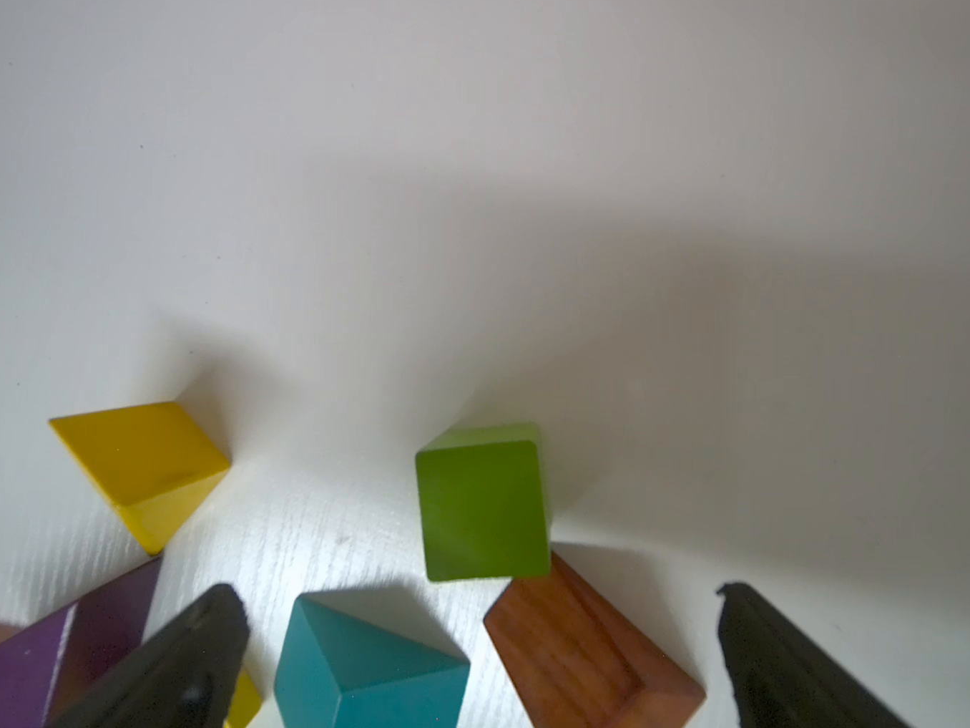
1. Which ways, and how much each, should the gripper shift so its fingertips land on the brown wedge near (x=593, y=670)? Use a full sentence.
The hand-frame displacement from the fingertips to the brown wedge near (x=593, y=670) is 29 mm right, 33 mm down and 10 mm forward.
2. Which ways, and how much each, should the gripper shift so its fingertips land on the teal wedge near (x=371, y=688)? Use a full sentence.
The hand-frame displacement from the fingertips to the teal wedge near (x=371, y=688) is 27 mm left, 43 mm down and 11 mm forward.
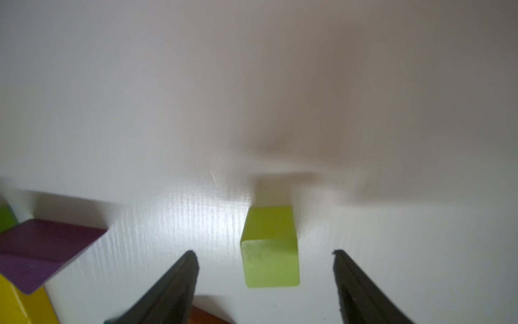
3. Which ways, and how much each, should the gripper shift so its fingertips land on the lime cube near (x=270, y=246)? Use a full sentence.
The hand-frame displacement from the fingertips to the lime cube near (x=270, y=246) is 4 mm right, 6 mm up and 4 mm forward.
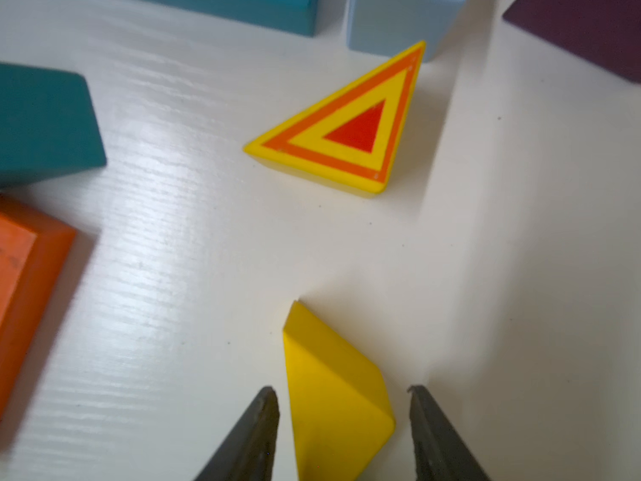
4. Which ways, and how much each, should the gripper shift so its fingertips land on the striped triangle near (x=349, y=137)? Use a full sentence.
The hand-frame displacement from the fingertips to the striped triangle near (x=349, y=137) is 2 mm right, 77 mm up and 19 mm forward.
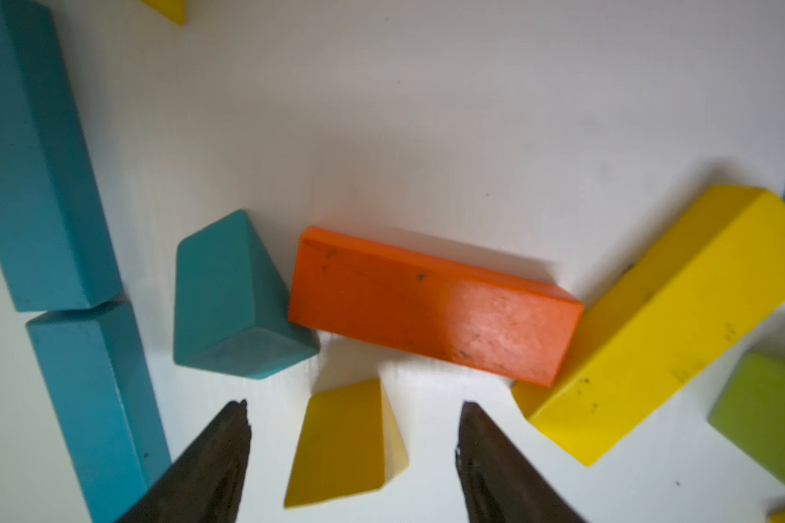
5. Which ways, and how much each, should the gripper shift so its fingertips land on the small yellow wedge near (x=342, y=447)? Use a full sentence.
The hand-frame displacement from the fingertips to the small yellow wedge near (x=342, y=447) is 3 mm left, 6 mm down and 4 mm back.
